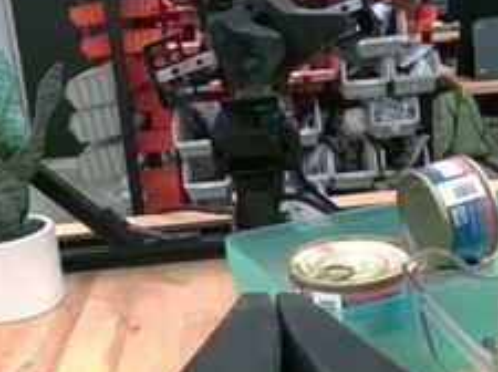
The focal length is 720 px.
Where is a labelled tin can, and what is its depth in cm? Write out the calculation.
Position in the image: (450, 218)
Edge pixels: (434, 165), (465, 259)
Size in pixels = sqrt((465 - 434)^2 + (259 - 165)^2) = 99 px
Physical size: about 7.2 cm
Distance = focal length * physical size / size in pixels = 720 * 7.2 / 99 = 52.4 cm
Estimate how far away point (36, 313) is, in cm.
65.1
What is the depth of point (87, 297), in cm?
67.9
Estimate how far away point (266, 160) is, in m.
0.695
